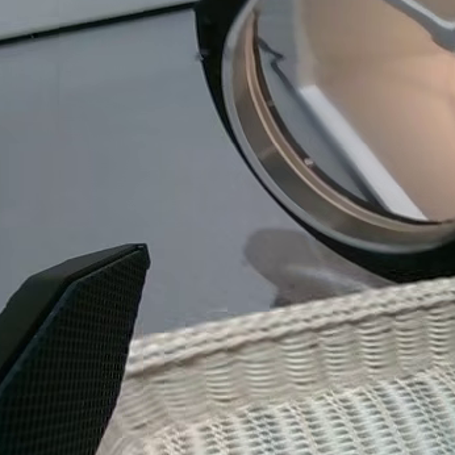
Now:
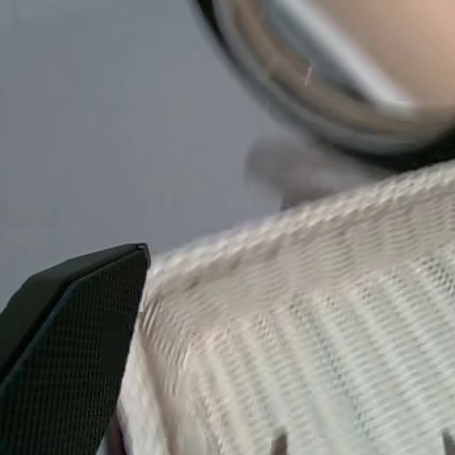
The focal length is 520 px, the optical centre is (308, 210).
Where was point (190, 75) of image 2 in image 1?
[205, 154]
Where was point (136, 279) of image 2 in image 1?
on the gripper
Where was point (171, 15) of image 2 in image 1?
[198, 96]
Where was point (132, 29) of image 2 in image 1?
[158, 105]
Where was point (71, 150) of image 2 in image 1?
[75, 213]
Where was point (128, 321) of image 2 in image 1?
on the gripper
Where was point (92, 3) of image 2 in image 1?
[126, 77]
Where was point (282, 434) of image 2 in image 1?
out of view
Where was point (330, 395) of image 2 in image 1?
out of view
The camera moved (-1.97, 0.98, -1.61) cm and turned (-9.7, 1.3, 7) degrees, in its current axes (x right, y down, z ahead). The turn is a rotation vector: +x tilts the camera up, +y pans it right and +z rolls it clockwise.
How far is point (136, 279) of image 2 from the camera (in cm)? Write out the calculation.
In image 1: it moves with the camera, so can't triangulate
Depth by eye ≈ 10.7 cm
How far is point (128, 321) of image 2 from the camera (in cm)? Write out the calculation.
In image 1: it moves with the camera, so can't triangulate
Depth by eye ≈ 10.3 cm
